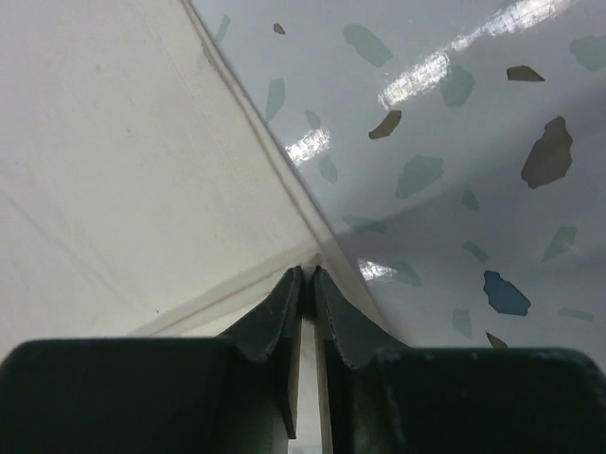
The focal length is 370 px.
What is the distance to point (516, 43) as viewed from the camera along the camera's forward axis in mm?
112

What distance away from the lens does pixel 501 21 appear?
0.111 meters

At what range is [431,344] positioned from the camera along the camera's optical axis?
6.32 inches

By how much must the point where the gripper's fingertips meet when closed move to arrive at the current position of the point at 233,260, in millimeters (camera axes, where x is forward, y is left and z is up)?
(38, 37, 4)

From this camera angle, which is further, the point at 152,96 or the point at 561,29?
the point at 152,96

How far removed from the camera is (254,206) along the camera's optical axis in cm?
17.1

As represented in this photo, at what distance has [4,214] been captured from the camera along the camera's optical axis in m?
0.257

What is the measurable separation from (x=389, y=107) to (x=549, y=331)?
103 mm

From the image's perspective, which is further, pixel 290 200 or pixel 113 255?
pixel 113 255

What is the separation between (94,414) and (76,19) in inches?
8.11

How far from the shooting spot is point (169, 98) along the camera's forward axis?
0.553 ft

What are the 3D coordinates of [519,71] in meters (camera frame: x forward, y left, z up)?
(0.114, -0.064, 0.050)

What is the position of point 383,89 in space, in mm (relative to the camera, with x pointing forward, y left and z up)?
(131, -26, 51)

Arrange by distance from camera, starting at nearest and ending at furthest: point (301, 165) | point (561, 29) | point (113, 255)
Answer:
point (561, 29), point (301, 165), point (113, 255)

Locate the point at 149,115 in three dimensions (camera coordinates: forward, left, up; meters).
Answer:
(0.176, 0.077, 0.056)

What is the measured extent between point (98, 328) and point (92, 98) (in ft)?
0.524

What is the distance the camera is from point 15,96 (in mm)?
209

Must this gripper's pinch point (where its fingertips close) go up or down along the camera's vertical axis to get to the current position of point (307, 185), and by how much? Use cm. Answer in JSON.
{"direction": "up", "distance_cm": 3.8}

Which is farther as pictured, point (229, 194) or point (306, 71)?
point (229, 194)

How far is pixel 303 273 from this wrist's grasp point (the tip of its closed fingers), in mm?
21

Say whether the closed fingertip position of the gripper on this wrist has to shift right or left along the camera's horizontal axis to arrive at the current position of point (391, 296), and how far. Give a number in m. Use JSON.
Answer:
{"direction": "right", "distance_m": 0.036}

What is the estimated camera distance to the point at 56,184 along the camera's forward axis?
0.223 metres

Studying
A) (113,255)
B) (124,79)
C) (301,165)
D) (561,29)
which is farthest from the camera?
(113,255)

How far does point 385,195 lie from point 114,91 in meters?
0.140

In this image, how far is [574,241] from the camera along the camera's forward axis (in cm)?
12.4

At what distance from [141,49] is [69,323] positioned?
0.696ft

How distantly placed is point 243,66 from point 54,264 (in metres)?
0.203
